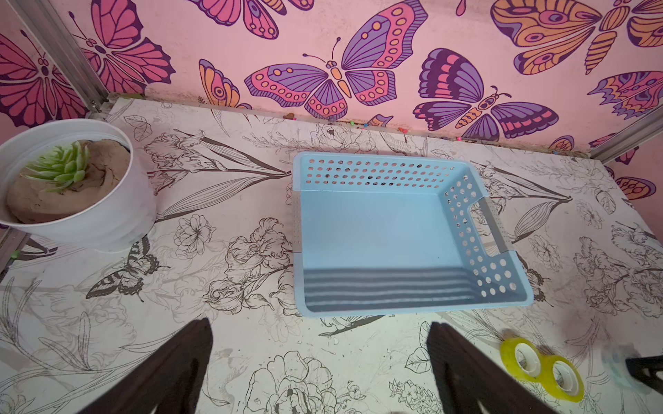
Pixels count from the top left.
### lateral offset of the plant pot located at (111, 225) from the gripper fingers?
Left: 0.230 m.

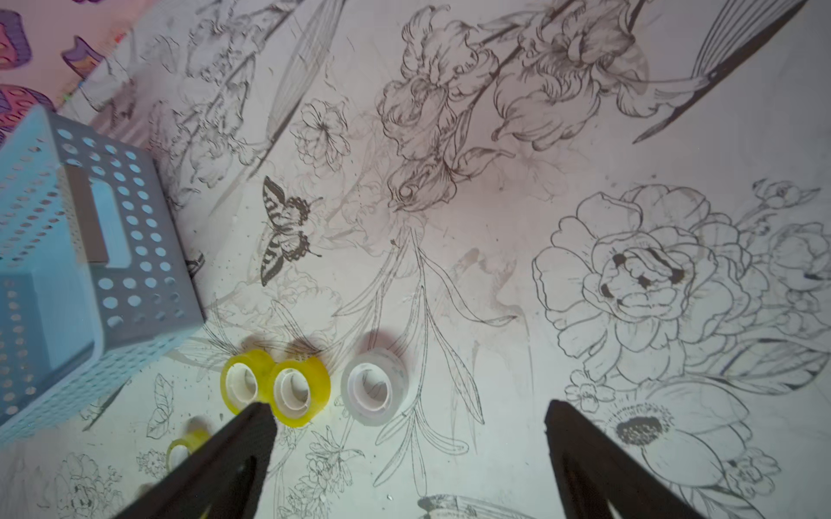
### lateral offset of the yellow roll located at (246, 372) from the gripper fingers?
Left: 0.149 m.

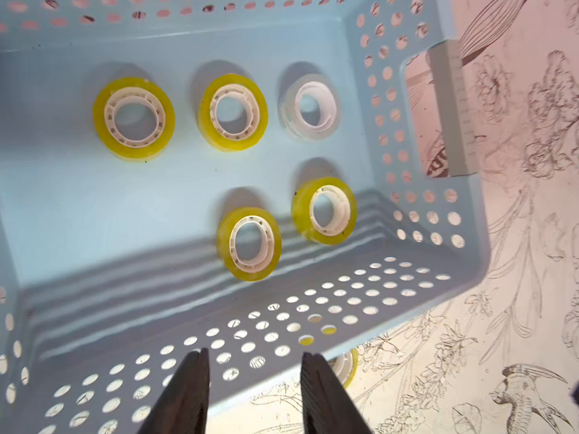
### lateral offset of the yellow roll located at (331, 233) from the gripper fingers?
Right: 0.056 m.

